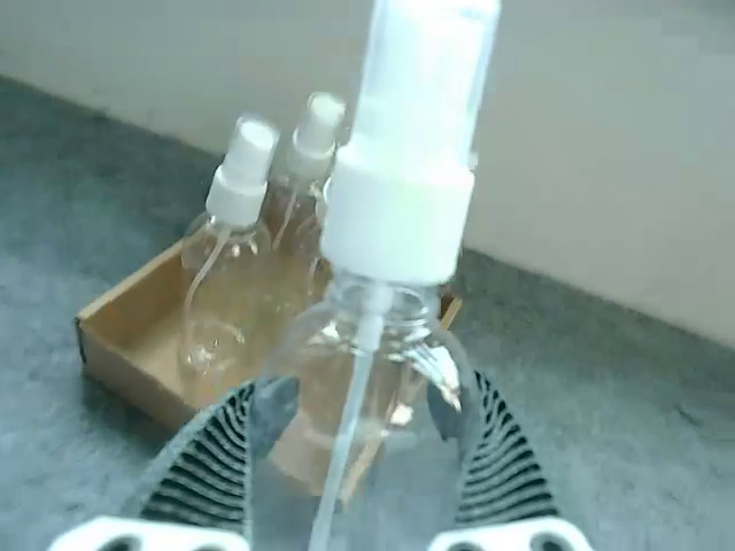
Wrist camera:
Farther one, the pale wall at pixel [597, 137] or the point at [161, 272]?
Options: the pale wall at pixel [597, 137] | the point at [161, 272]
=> the pale wall at pixel [597, 137]
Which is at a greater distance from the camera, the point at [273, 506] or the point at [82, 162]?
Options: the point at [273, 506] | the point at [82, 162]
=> the point at [82, 162]
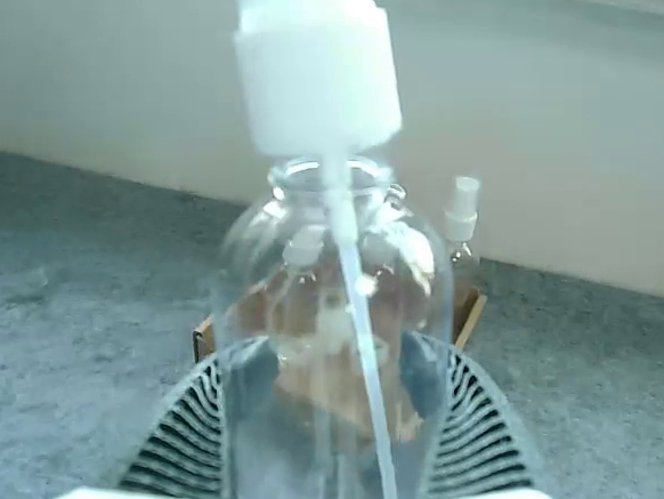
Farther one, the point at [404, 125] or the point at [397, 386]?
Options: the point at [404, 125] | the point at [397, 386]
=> the point at [404, 125]
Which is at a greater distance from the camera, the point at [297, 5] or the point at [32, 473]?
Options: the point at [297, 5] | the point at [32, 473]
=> the point at [32, 473]
